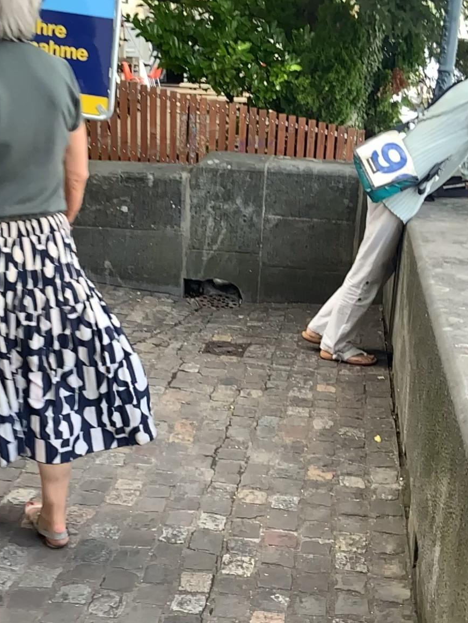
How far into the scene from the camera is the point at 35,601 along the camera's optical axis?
2.25 m

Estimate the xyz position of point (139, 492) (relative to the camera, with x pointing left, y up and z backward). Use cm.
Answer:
(31, -60, -284)

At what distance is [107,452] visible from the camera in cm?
302

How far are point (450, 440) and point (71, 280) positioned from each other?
1.11m

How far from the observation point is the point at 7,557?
243 centimetres

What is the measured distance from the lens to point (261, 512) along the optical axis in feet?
9.02

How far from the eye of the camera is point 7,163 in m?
2.13

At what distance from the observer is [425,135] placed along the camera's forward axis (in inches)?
145

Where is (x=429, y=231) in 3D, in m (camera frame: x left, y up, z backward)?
(-0.79, 0.32, -3.45)

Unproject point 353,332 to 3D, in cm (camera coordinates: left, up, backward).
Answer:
(-57, -10, -410)

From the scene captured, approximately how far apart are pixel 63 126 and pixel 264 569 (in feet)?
4.40

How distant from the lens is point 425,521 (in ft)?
7.67

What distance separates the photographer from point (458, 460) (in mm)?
1955

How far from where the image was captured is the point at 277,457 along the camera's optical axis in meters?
3.14
